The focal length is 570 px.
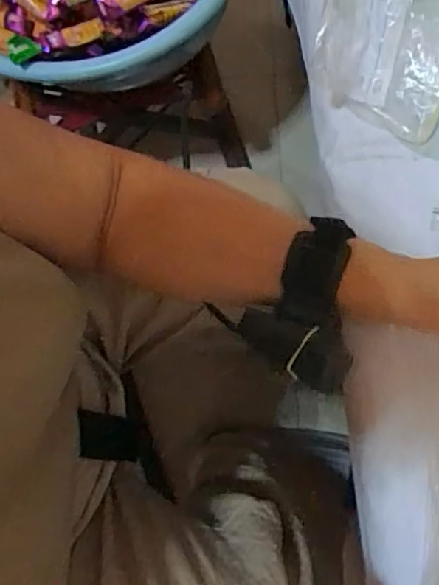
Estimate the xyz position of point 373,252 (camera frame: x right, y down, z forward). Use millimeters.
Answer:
(93, -25, 327)

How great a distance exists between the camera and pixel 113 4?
549mm

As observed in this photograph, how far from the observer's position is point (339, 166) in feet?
1.341

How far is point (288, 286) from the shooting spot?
35.0cm

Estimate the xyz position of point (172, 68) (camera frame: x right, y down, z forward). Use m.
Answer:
(-0.051, -0.267, 0.666)

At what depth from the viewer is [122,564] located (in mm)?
447

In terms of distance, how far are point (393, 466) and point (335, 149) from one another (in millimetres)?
226

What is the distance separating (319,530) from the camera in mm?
677

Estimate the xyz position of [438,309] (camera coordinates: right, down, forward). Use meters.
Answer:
(0.122, 0.009, 0.301)

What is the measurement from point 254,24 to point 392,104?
0.676 m

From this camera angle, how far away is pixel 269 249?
0.353 meters

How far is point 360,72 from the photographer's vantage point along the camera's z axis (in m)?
0.389

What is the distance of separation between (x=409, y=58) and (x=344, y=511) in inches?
21.00

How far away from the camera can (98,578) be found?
44.0 cm

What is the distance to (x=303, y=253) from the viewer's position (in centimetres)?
34.2
